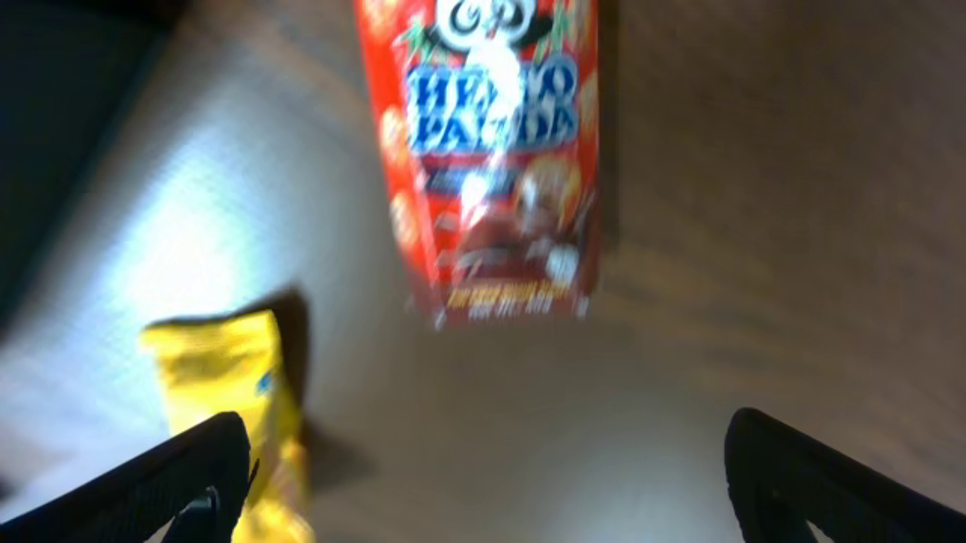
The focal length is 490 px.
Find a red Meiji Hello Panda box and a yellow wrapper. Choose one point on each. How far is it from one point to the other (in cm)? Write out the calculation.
Red Meiji Hello Panda box: pixel (480, 65), depth ≈ 15.3 cm
Yellow wrapper: pixel (219, 356), depth ≈ 21.0 cm
Difference across the image ≈ 15.1 cm
Depth difference = 21.0 − 15.3 = 5.7 cm
Distance = √(difference across the image² + depth difference²) = √(15.1² + 5.7²) = 16.1 cm
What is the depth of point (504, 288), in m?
0.18
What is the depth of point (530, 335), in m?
0.24
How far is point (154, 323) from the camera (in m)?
0.22
